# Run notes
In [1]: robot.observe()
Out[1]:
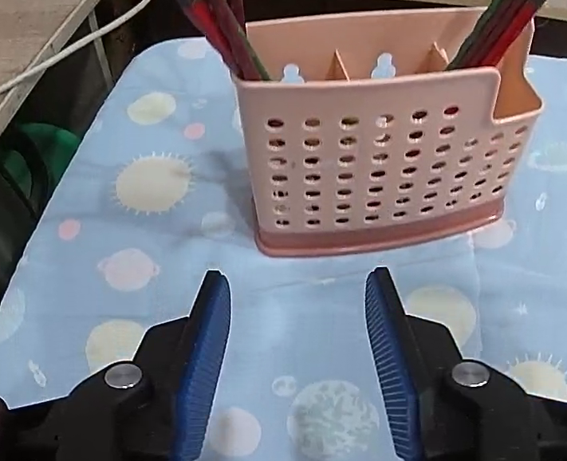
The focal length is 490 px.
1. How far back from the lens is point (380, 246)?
13.2 inches
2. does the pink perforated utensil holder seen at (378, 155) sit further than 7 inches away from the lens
Yes
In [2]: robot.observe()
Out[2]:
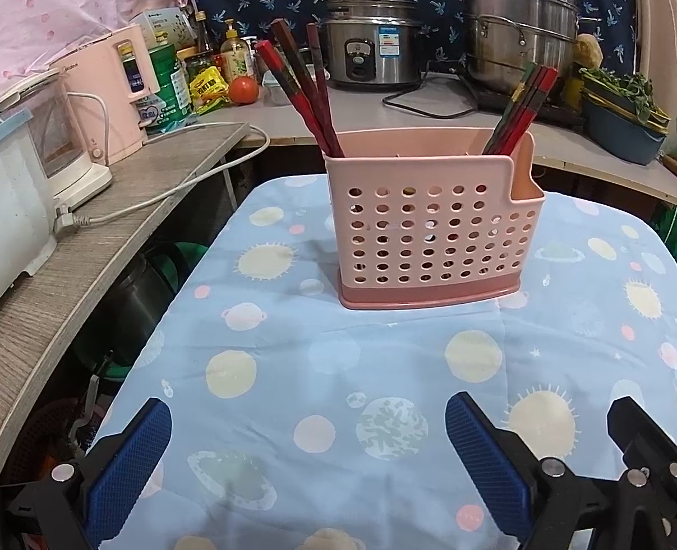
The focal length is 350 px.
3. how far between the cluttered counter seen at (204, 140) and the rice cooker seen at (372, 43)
18.1 inches
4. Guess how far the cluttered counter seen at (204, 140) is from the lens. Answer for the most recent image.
20.2 inches
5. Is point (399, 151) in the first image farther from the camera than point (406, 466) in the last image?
Yes
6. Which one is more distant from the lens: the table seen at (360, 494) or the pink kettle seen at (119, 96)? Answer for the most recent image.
The pink kettle
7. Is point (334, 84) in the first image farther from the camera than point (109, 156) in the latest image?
No
